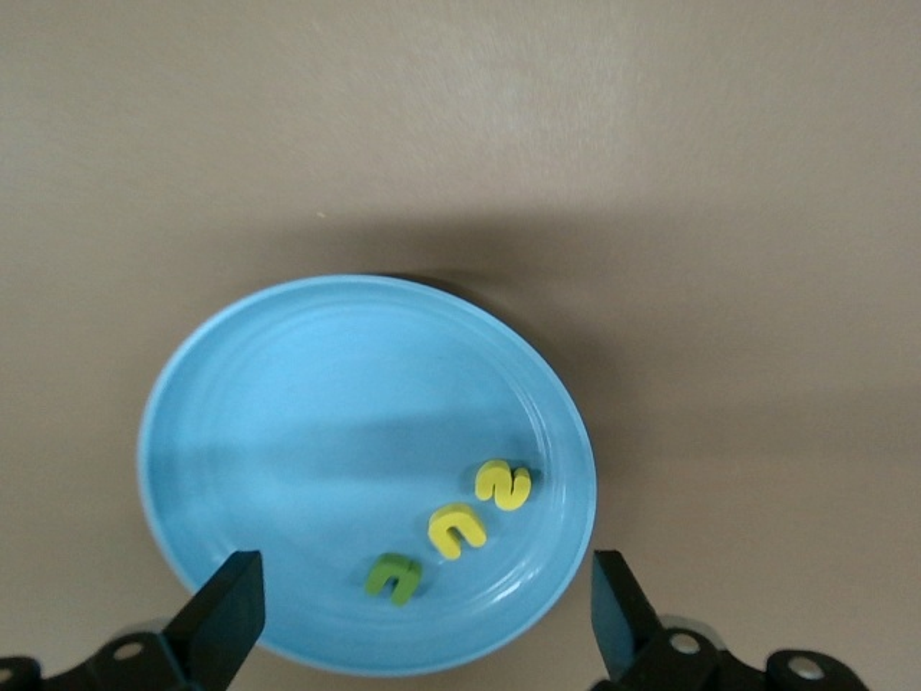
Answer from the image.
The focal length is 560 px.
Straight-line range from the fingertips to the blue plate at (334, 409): 4.1 in.
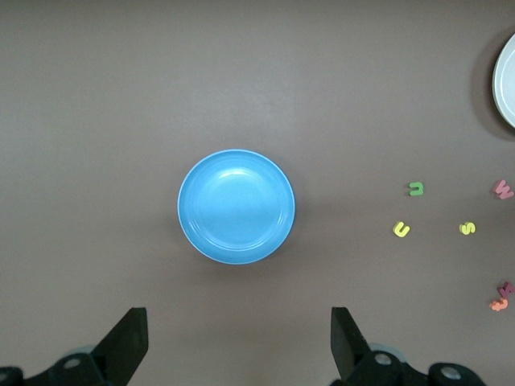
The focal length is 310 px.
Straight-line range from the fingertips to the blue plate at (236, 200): 15.2 in.
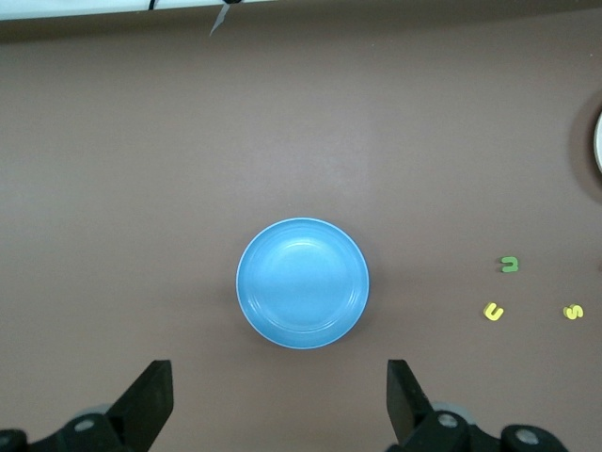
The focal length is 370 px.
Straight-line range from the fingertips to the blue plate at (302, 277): 15.7 in.
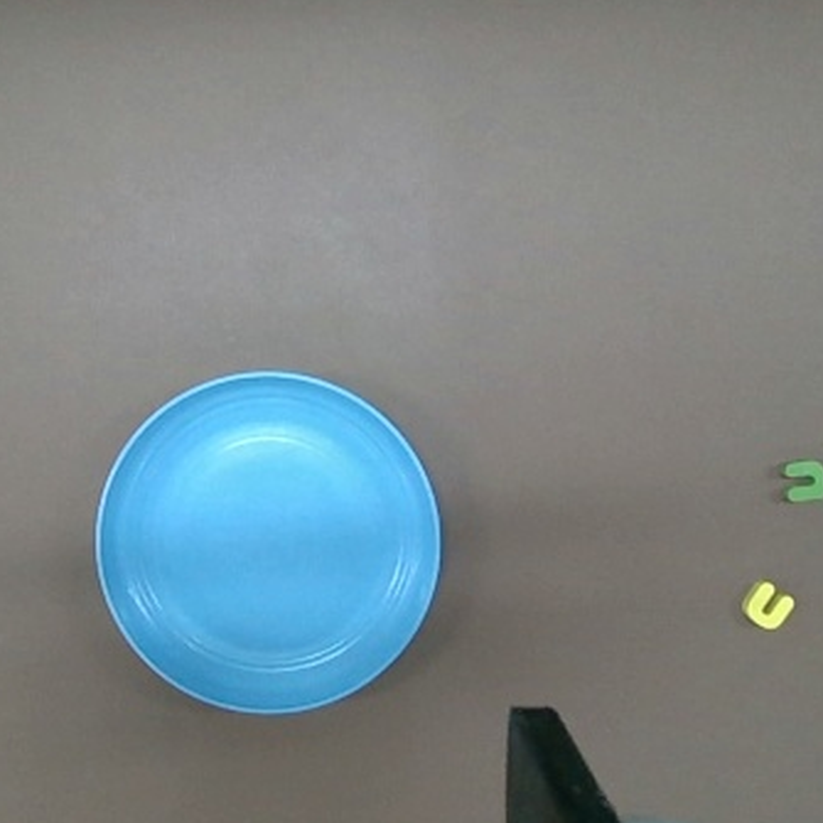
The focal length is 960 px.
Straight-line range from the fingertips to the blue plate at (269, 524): 15.8 in.
